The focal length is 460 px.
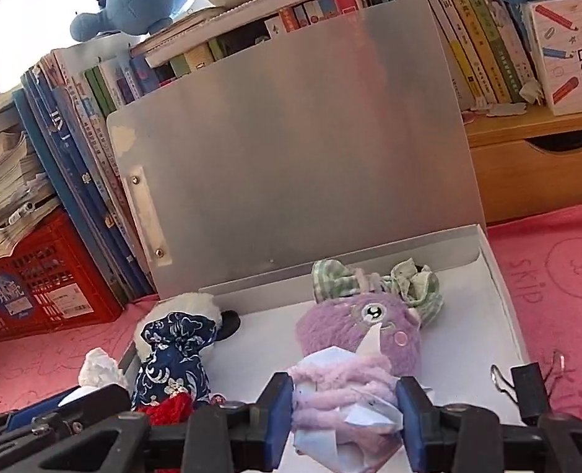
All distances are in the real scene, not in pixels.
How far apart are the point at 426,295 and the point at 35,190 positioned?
1.304ft

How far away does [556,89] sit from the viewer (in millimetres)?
311

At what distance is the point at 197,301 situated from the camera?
0.37 metres

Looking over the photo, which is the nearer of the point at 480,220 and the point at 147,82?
the point at 480,220

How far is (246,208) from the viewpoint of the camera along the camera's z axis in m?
0.41

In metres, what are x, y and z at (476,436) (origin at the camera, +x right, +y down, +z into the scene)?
(0.035, 0.038, 0.076)

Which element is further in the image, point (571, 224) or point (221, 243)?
point (221, 243)

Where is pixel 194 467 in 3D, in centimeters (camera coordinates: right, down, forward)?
(-1.7, 3.8, 6.9)

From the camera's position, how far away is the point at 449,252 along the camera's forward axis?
1.115 ft

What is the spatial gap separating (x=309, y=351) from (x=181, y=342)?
10.4 centimetres

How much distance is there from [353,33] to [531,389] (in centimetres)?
28.0

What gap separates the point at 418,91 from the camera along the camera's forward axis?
330mm

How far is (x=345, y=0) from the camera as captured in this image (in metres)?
0.33

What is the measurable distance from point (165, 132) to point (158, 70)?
0.07 m

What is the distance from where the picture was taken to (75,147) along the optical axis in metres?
0.43

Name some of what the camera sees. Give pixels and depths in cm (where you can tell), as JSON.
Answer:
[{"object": "black binder clip", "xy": [527, 386], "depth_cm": 19.0}, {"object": "crumpled lilac-and-white wad", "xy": [348, 416], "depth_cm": 11.9}, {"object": "purple plush", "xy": [361, 332]}]

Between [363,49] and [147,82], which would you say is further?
[147,82]

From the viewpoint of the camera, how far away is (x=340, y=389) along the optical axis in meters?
0.13
